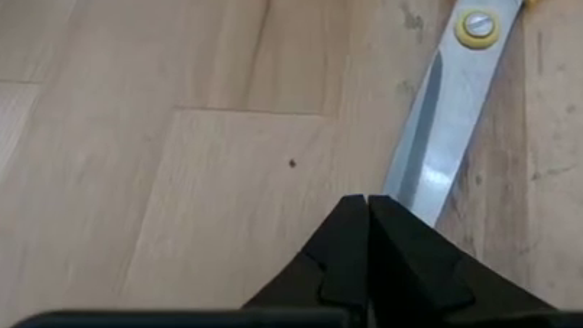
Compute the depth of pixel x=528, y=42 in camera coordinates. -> Around 114 mm
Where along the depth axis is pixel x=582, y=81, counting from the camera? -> Around 109 mm
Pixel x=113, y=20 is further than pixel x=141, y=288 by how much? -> Around 26 mm
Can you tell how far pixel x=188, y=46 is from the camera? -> Around 135 mm
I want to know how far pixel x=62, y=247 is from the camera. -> Around 125 mm
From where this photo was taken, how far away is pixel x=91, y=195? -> Around 127 mm
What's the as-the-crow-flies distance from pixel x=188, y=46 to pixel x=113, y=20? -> Around 28 mm
